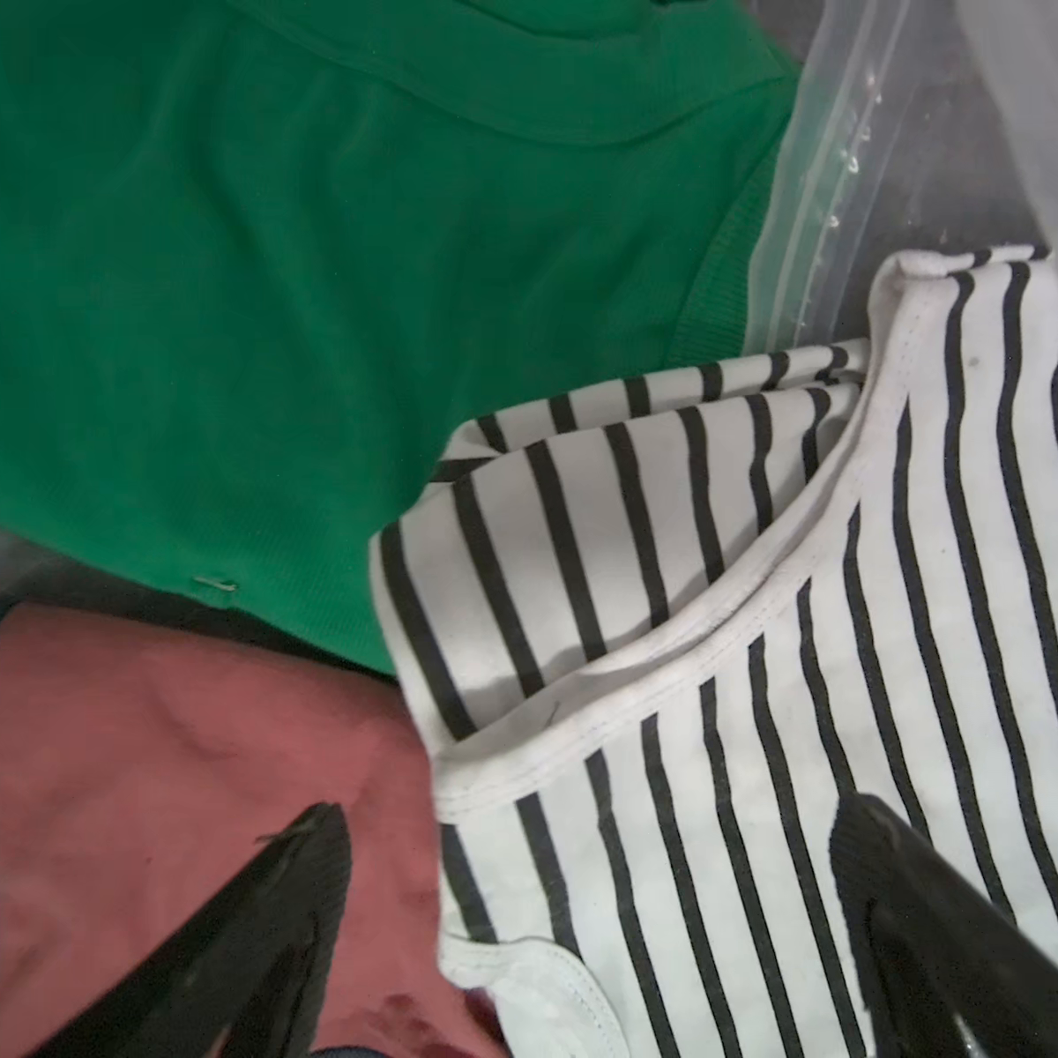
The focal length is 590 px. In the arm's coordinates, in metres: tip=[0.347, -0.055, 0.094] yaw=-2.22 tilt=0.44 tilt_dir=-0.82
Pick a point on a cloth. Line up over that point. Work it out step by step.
Cloth: at (737, 597)
Going straight down, the gripper lands at: (575, 730)
Gap right in the image: about 0.043 m
Gap up in the image: about 0.028 m
Image right, in the arm's axes = (cos(yaw), sin(yaw)) = (cos(-2.22), sin(-2.22)) = (-0.605, -0.797)
Image up, in the arm's axes = (-sin(yaw), cos(yaw)) = (0.797, -0.605)
Move = gap right * image right + gap up * image up = 0.043 * (-0.605, -0.797) + 0.028 * (0.797, -0.605) = (-0.004, -0.051) m
New position = tip + move = (0.347, -0.055) + (-0.004, -0.051) = (0.343, -0.106) m
Length of the move = sqrt((-0.004)^2 + (-0.051)^2) = 0.051 m
Lined up already (within 0.02 m)? 0.051 >= 0.02, so no
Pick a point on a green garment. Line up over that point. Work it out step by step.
Green garment: at (161, 255)
Going straight down, the gripper lands at: (575, 730)
Gap right in the image: about -0.108 m
Gap up in the image: about 0.113 m
Image right, in the arm's axes = (cos(yaw), sin(yaw)) = (cos(-2.22), sin(-2.22)) = (-0.605, -0.797)
Image up, in the arm's axes = (-sin(yaw), cos(yaw)) = (0.797, -0.605)
Move = gap right * image right + gap up * image up = -0.108 * (-0.605, -0.797) + 0.113 * (0.797, -0.605) = (0.155, 0.018) m
New position = tip + move = (0.347, -0.055) + (0.155, 0.018) = (0.502, -0.037) m
Length of the move = sqrt(0.155^2 + 0.018^2) = 0.156 m
Lined up already (within 0.02 m)? 0.156 >= 0.02, so no
